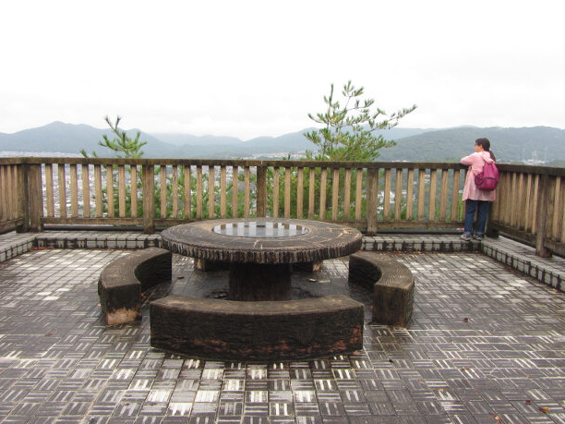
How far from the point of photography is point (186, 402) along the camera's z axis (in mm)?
2593

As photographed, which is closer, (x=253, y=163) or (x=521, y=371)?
(x=521, y=371)

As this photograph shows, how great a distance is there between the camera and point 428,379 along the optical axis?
2923 mm

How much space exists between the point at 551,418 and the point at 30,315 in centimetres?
422

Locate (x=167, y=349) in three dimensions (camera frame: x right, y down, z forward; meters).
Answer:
(-0.89, 1.06, 3.26)

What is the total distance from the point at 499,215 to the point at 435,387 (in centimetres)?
527

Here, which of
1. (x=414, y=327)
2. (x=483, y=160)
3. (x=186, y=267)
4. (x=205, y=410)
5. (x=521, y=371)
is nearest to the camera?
(x=205, y=410)

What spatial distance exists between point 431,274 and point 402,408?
3.28 m

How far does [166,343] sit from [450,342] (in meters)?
2.33

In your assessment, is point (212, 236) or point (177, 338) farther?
point (212, 236)

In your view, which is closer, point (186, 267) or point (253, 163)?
point (186, 267)

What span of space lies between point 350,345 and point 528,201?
4610mm

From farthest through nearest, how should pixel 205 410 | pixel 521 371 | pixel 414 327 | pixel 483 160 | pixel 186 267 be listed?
pixel 483 160
pixel 186 267
pixel 414 327
pixel 521 371
pixel 205 410

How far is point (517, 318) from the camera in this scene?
4.10 metres

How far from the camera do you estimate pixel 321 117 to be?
36.3 feet

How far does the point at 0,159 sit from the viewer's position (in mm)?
6570

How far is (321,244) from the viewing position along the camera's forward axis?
3.80 m

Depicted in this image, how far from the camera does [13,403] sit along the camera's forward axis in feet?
8.40

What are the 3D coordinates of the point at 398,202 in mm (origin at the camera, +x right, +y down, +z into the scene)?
(1994, -159, 7238)

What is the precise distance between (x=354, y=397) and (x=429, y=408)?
0.45 meters

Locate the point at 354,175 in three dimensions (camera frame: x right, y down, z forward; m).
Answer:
(1.98, -0.99, 11.62)

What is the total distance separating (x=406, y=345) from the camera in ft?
11.3

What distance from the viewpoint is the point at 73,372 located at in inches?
115
